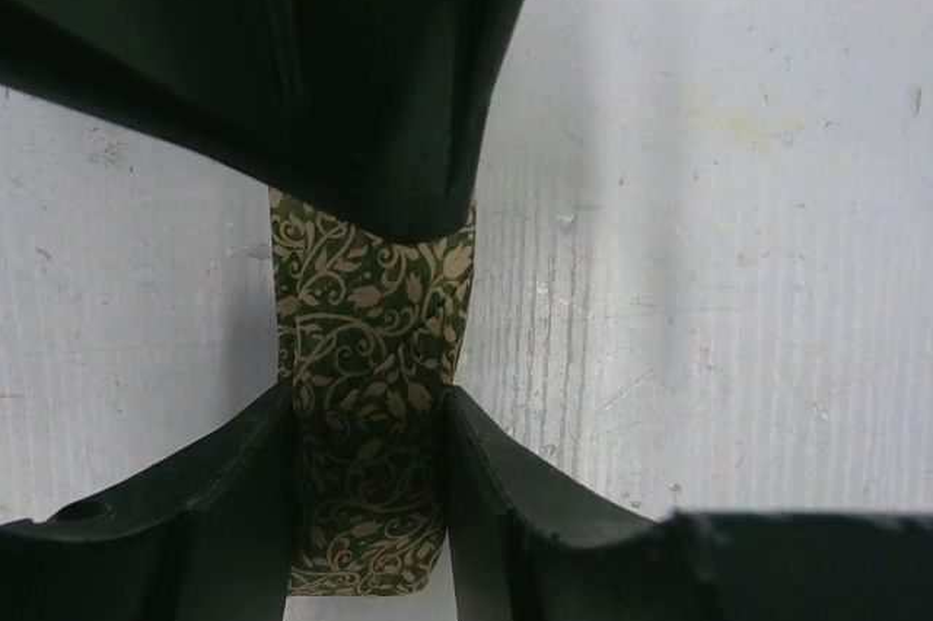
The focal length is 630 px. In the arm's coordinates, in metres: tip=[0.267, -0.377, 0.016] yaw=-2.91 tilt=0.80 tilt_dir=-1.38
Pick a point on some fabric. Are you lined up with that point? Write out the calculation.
Fabric: pixel (372, 293)
Where the gripper would land, going straight down: (371, 395)
Gap right in the image ≈ 0.000 m
Gap up in the image ≈ 0.026 m
Image right, in the arm's axes = (cos(yaw), sin(yaw)) = (cos(-2.91), sin(-2.91)) = (-0.973, -0.230)
Image up, in the arm's axes = (-sin(yaw), cos(yaw)) = (0.230, -0.973)
Move = gap right × image right + gap up × image up = 0.000 × (-0.973, -0.230) + 0.026 × (0.230, -0.973) = (0.006, -0.025) m
Goal = tip + move = (0.267, -0.377) + (0.006, -0.025) = (0.273, -0.402) m
Distance to move = √(0.006² + (-0.025)²) = 0.026 m
Lined up (within 0.02 m)? 0.026 ≥ 0.02, so no
